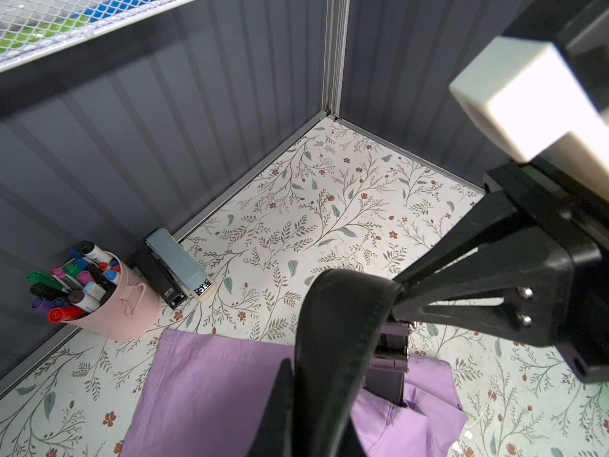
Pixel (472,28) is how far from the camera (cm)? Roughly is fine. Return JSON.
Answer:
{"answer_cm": 46}
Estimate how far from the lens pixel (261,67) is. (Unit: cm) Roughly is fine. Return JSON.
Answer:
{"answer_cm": 51}
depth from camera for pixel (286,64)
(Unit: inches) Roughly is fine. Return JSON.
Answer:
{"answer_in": 22}
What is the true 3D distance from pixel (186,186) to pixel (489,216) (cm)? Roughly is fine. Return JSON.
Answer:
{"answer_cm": 50}
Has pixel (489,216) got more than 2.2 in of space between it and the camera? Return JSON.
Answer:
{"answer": true}
